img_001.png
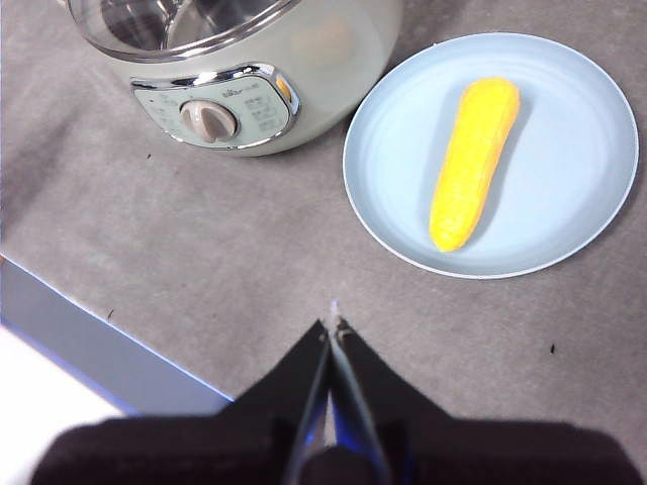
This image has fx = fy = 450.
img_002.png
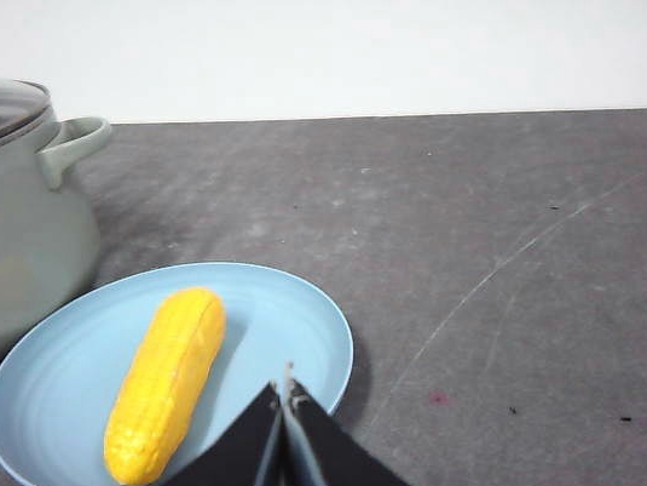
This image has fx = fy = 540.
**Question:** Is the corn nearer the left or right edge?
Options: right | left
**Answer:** left

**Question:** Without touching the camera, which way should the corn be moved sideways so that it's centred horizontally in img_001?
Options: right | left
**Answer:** left

